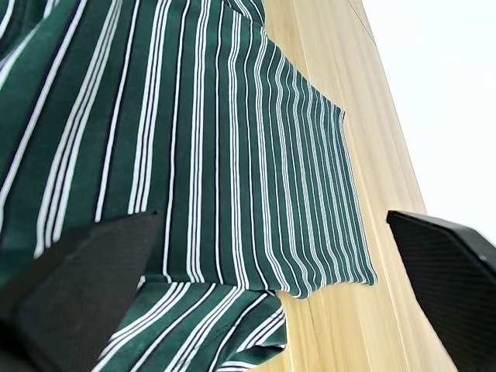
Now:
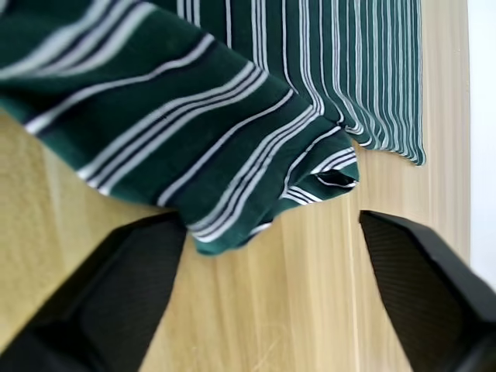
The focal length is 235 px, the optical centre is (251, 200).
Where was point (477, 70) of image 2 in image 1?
[414, 180]
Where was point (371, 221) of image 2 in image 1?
on the gripper
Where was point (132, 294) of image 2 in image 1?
on the gripper
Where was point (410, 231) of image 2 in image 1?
on the gripper
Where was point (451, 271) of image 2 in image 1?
on the gripper
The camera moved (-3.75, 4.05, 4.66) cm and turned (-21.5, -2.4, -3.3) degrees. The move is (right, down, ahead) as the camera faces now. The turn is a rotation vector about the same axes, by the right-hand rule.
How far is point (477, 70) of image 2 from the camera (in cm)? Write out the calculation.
Same point in image 1: (414, 180)
Lens distortion: too large to triangulate
Estimated depth ≈ 55.1 cm
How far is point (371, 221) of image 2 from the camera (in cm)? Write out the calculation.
Same point in image 1: it moves with the camera, so can't triangulate
Estimated depth ≈ 9.0 cm
